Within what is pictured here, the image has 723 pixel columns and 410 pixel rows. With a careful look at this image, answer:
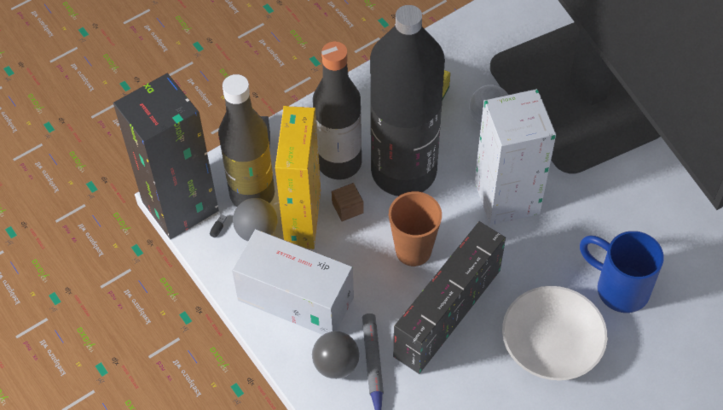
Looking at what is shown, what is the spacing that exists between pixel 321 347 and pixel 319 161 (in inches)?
11.25

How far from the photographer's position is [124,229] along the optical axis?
249.7 cm

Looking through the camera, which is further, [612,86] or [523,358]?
[612,86]

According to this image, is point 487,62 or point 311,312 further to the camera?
point 487,62

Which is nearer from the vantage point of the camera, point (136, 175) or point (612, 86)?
point (136, 175)

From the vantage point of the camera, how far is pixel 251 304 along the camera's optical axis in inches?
62.56

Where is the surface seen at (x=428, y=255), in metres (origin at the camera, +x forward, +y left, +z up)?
(1.611, -0.084, -0.064)

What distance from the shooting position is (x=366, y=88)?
1.77 metres

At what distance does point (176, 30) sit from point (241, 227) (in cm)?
124.9

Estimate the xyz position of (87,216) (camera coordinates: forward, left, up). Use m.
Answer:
(2.514, 0.538, -0.023)

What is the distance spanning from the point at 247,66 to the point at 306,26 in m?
0.16

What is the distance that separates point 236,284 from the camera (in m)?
1.56

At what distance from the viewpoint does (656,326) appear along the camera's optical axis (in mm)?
1574

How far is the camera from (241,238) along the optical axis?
1.65m

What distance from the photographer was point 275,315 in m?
1.58

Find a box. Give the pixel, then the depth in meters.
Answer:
(448,297), 1.502 meters

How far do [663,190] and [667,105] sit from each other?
7.44 inches

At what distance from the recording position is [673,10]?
1421mm
